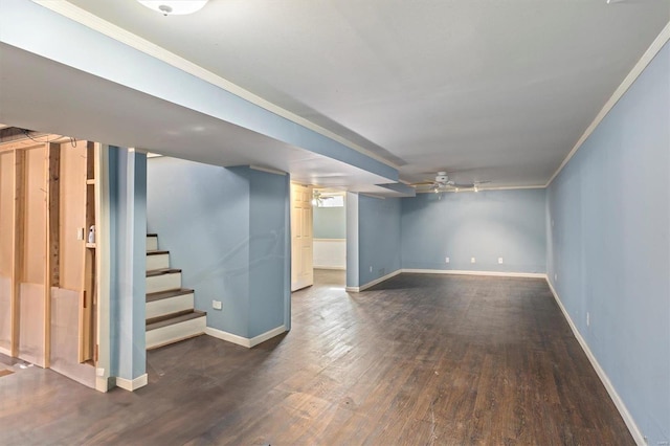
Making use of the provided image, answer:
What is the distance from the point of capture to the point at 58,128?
7.25 feet

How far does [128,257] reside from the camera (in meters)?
2.96

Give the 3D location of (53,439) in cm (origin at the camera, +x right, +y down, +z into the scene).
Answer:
(-180, 139, 226)

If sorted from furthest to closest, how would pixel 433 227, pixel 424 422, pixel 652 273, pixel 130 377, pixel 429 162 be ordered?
pixel 433 227 > pixel 429 162 > pixel 130 377 > pixel 424 422 > pixel 652 273

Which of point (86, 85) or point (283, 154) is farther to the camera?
point (283, 154)

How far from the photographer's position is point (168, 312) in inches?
164

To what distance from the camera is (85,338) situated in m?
3.08

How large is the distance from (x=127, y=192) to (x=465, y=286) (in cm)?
652

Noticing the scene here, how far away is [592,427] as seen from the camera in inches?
91.6

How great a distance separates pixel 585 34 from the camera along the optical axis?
1.64m

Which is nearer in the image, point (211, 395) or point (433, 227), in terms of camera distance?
point (211, 395)

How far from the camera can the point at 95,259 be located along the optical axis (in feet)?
10.1

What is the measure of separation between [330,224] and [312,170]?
6.35 m

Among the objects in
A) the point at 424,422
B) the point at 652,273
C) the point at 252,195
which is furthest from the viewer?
the point at 252,195

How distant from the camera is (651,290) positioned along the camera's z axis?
189 centimetres

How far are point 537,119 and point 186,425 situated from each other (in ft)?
11.7

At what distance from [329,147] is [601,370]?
304 cm

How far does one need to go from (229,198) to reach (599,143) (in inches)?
143

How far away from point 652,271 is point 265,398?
2632 mm

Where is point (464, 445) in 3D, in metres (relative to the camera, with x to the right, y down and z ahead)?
(0.79, 1.37, 2.17)

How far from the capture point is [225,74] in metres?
2.03

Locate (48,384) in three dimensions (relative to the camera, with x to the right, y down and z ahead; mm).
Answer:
(-2469, 1395, 3043)

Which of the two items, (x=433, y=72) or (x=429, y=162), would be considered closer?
(x=433, y=72)
